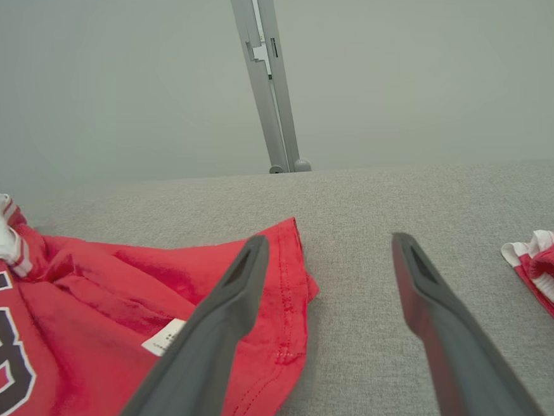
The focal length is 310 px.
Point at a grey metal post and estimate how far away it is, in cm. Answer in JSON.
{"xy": [263, 87], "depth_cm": 66.1}
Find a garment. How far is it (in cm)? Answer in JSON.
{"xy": [104, 307], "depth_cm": 21.9}
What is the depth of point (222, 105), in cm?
69.0
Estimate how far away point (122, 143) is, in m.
0.769
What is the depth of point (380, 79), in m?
0.630
